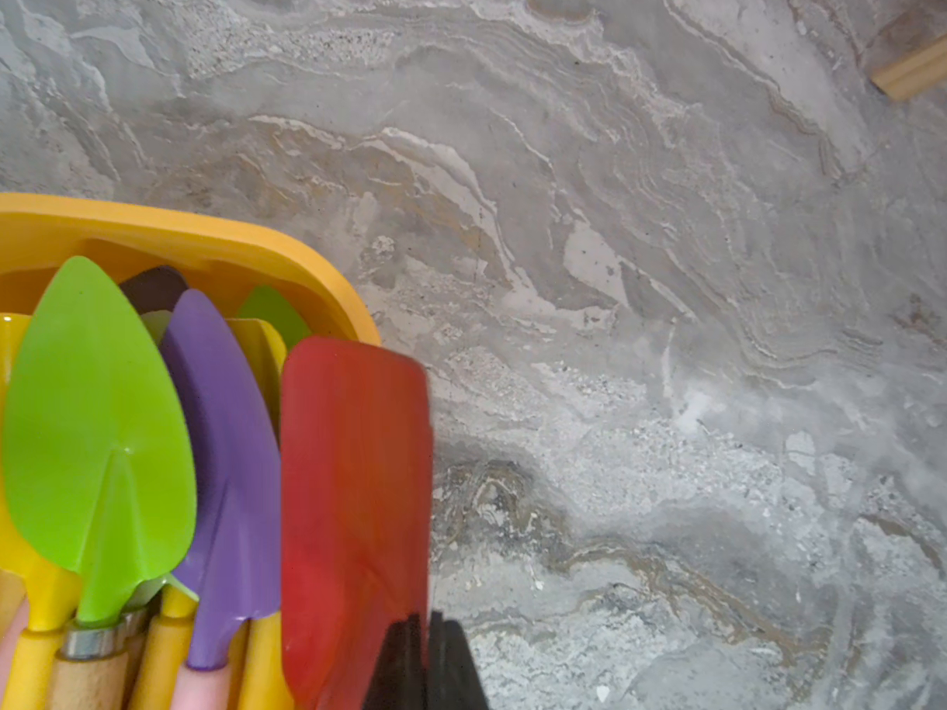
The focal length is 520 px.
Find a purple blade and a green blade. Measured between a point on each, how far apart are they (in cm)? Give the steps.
Purple blade: pixel (233, 562), depth ~ 16.6 cm
Green blade: pixel (98, 462), depth ~ 16.2 cm
Gap in the image plane ~ 5.0 cm
Depth gap = 16.6 - 16.2 = 0.4 cm
Distance = sqrt(gap in the image plane**2 + depth gap**2) = sqrt(5.0**2 + 0.4**2) = 5.0 cm
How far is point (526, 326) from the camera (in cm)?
21.9
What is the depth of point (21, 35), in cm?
22.8
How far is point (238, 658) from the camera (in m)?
0.177
